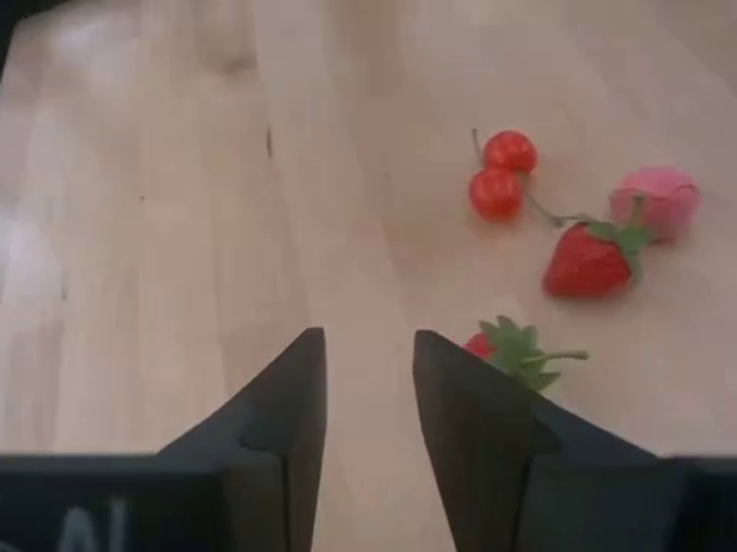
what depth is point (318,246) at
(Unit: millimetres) 268 mm
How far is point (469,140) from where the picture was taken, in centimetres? 28.5 cm
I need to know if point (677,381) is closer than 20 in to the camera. yep
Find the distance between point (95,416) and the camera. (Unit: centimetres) 24.2 cm
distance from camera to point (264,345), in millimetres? 244 mm
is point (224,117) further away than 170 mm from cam yep
